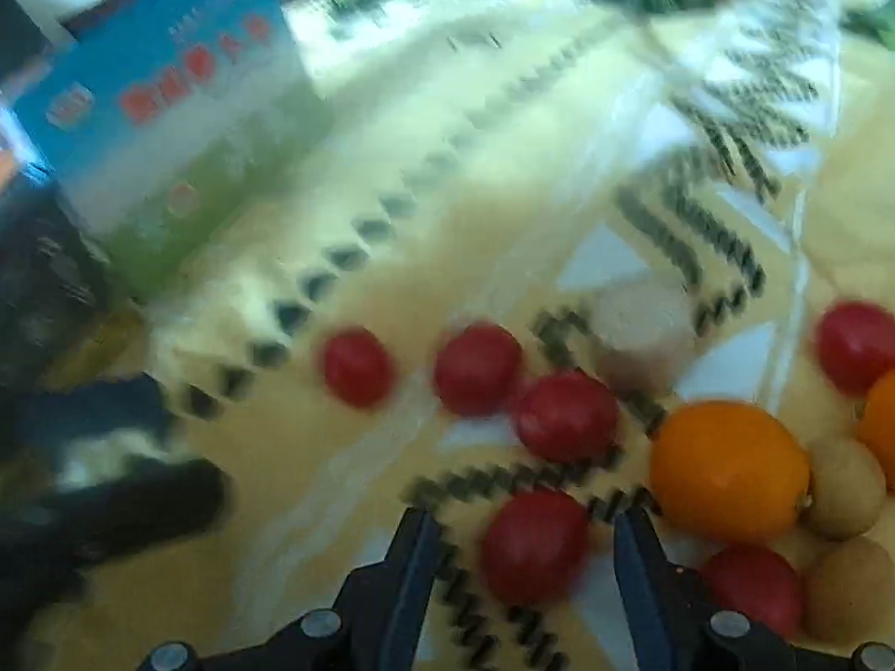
An arrow drawn on the photo from the small red cherry tomato @ (535, 545) to the tan round longan points which way horizontally, left or right? Return JSON.
=> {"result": "right"}
If someone meant to list the tan round longan and the small red cherry tomato @ (535, 545) from right to left but mistakenly went left to right, which would they name first, the small red cherry tomato @ (535, 545) or the tan round longan? Return JSON.
=> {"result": "the small red cherry tomato"}
